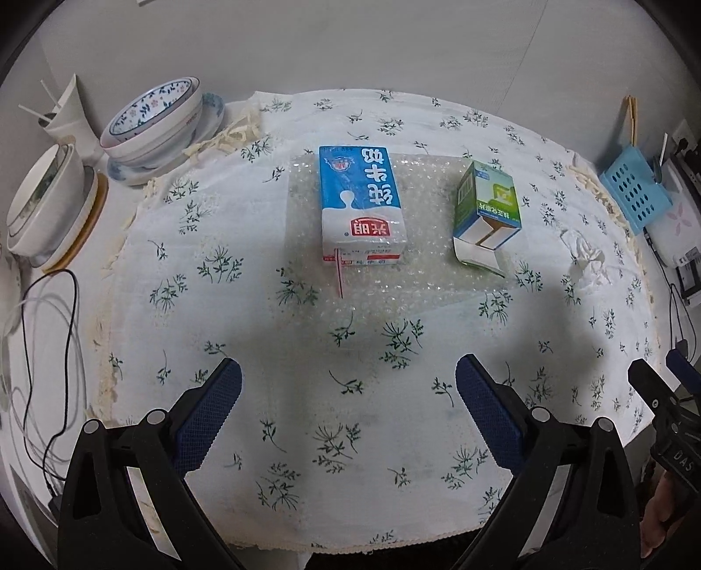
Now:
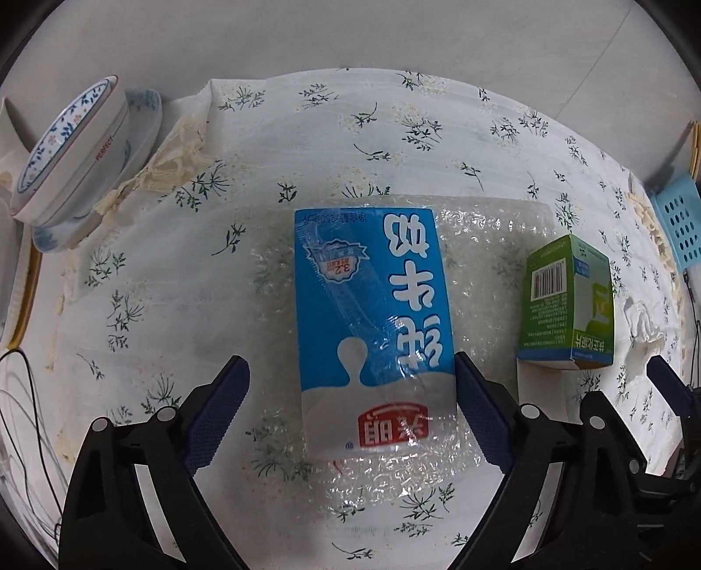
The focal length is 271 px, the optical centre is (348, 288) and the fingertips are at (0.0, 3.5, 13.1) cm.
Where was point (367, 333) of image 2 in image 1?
[354, 190]
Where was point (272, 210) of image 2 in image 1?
[301, 160]
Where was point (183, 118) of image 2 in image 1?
[246, 109]
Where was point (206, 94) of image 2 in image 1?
[255, 99]
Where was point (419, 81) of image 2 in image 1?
[390, 96]
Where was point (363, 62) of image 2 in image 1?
[354, 85]
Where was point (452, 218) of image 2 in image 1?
[405, 164]
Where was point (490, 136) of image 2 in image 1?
[439, 127]
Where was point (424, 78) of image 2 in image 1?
[394, 94]
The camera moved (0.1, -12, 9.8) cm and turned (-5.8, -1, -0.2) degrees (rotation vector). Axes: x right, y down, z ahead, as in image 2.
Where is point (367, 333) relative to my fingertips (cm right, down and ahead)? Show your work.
In image 1: (354, 190)
Lens distortion: small
Corrected for the turn = (354, 190) rotated by (5.8, 1, 0.2) degrees = (360, 158)
Parallax in y = 158 - 333 = -175 px
Pixels from centre = 158 - 288 = -130 px
Depth = (focal length * move down - pixels from centre * move ahead) / parallax = (271 * (-12) - (-130) * 9.8) / (-175) = (-3252 - (-1274)) / (-175) = -1978 / (-175) = 11.3 cm
Right of the camera = (x - centre x) * depth / focal length = (367 - 348) * 11.3 / 271 = 0.8 cm
Down from the camera = (y - centre y) * depth / focal length = (333 - 288) * 11.3 / 271 = 1.9 cm
From the fingertips = (right, down, depth) - fingertips = (0.8, 1.9, 11.3) - (0.0, 3.5, 13.1) = (0.8, -1.6, -1.8) cm
Is that point where the fingertips would close? no
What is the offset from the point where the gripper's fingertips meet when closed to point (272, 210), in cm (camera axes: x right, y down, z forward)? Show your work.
In image 1: (301, 160)
Lens distortion: too large to triangulate
Depth by eye: about 16.6 cm
Right of the camera: about -4.9 cm
Down from the camera: about -5.1 cm
From the fingertips = (right, down, depth) - fingertips = (-4.9, -5.1, 16.6) - (0.0, 3.5, 13.1) = (-4.9, -8.6, 3.5) cm
Is that point where the fingertips would close? no
